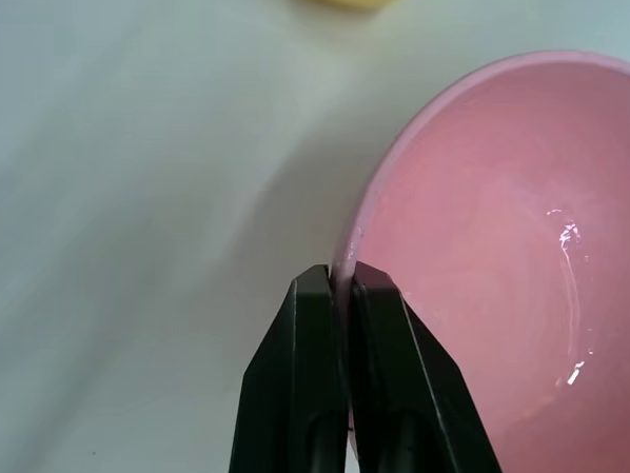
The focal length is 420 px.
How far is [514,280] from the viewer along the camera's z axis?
14.3 centimetres

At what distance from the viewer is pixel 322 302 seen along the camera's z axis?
0.238 feet

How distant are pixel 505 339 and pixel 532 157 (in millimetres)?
63

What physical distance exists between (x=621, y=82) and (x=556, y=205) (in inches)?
2.06

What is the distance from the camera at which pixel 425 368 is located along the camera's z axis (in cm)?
6.3

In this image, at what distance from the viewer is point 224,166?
0.168 m

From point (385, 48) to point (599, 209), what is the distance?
114 mm

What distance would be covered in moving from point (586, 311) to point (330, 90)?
0.136 meters

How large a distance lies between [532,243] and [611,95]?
0.185 feet

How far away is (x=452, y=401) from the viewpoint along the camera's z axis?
0.060 m

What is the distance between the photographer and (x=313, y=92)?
0.606 feet

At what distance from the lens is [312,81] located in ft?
0.609

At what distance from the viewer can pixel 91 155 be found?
0.516 ft

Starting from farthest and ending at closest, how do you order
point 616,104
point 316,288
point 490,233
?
point 490,233 > point 616,104 > point 316,288

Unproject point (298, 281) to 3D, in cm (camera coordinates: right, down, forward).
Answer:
(-0.3, 0.9, 7.8)

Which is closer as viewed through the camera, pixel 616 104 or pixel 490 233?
pixel 616 104

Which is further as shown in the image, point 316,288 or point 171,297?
point 171,297

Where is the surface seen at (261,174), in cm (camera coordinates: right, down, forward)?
(-2.2, -2.5, 17.0)

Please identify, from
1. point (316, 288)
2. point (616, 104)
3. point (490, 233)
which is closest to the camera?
point (316, 288)

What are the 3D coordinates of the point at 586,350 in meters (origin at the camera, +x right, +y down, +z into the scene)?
(0.098, 0.041, 0.148)

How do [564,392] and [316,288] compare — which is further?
[564,392]

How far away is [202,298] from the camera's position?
15.5cm

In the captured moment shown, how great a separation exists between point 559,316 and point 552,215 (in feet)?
0.121
